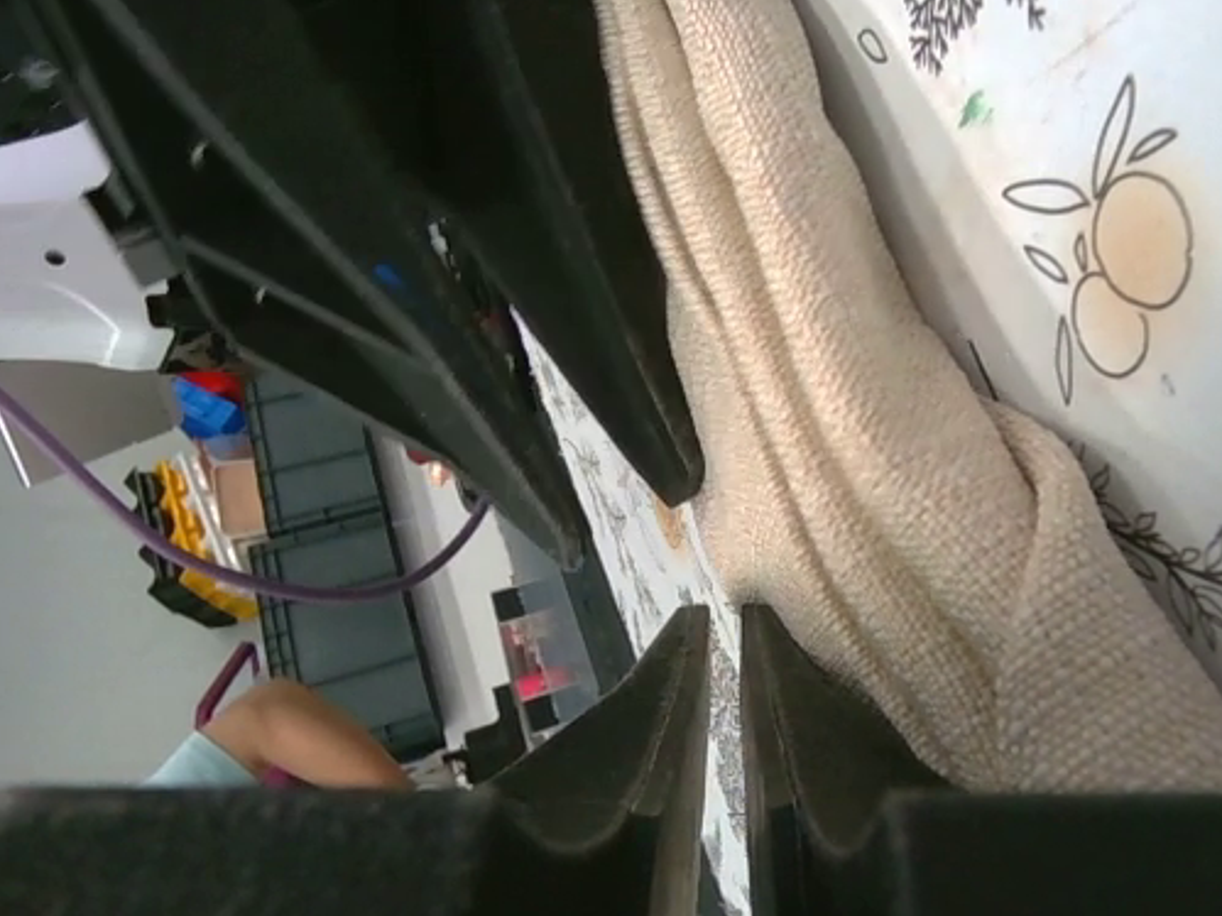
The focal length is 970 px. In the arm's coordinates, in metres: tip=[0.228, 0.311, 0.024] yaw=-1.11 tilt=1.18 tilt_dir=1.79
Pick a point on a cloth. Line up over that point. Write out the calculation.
Cloth: at (917, 527)
Spot straight below the gripper: (726, 624)
Offset right in the picture ~ 0.043 m
Offset up in the picture ~ 0.050 m
Picture right, in the arm's axes = (cos(yaw), sin(yaw)) = (cos(-1.11), sin(-1.11)) = (0.445, -0.896)
Picture up, in the arm's axes = (-sin(yaw), cos(yaw)) = (0.896, 0.445)
Move = offset right * picture right + offset up * picture up = 0.043 * (0.445, -0.896) + 0.050 * (0.896, 0.445) = (0.064, -0.016) m
New position = tip + move = (0.228, 0.311) + (0.064, -0.016) = (0.292, 0.295) m
Length of the move = sqrt(0.064**2 + (-0.016)**2) = 0.066 m
Lined up already (within 0.02 m)? 0.066 >= 0.02, so no
